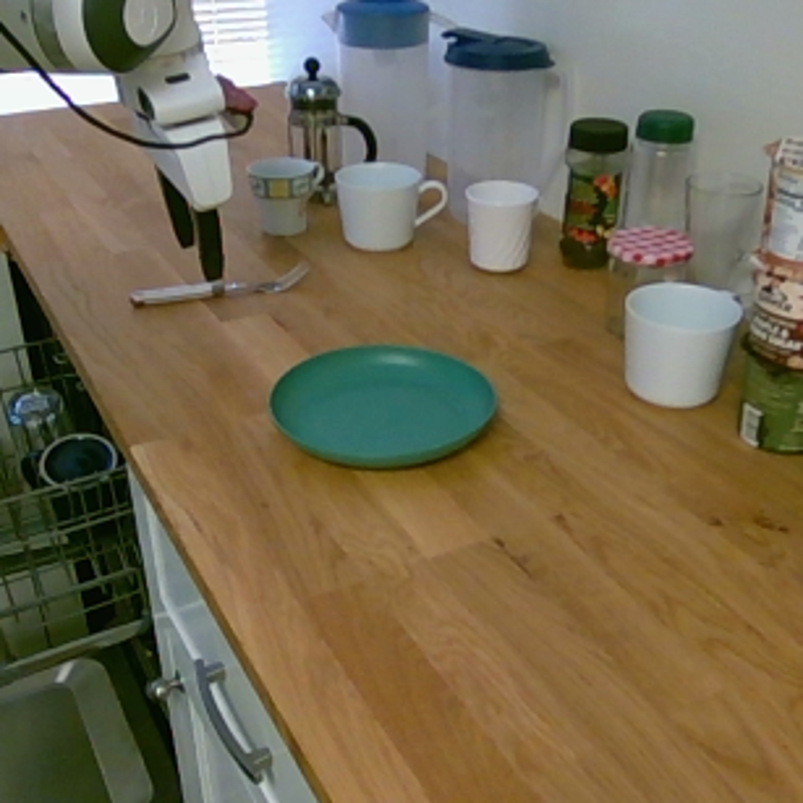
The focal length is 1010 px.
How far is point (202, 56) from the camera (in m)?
0.910
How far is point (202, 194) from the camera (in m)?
0.907
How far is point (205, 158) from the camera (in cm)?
89.3
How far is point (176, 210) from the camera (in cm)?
105.2
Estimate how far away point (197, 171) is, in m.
0.895
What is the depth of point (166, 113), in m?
0.868
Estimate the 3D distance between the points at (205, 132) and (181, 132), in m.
0.020
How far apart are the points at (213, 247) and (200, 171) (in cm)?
10.6
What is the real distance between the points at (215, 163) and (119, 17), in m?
0.151
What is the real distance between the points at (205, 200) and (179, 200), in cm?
15.1
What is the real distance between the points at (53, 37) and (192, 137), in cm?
13.8
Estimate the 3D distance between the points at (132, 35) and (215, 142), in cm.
12.0
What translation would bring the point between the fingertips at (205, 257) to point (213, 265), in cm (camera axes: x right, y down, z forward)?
1.7, 1.7, -4.7
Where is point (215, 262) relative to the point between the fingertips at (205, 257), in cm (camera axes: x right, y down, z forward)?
2.0, 1.5, -4.7
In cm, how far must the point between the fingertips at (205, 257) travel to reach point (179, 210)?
5.7
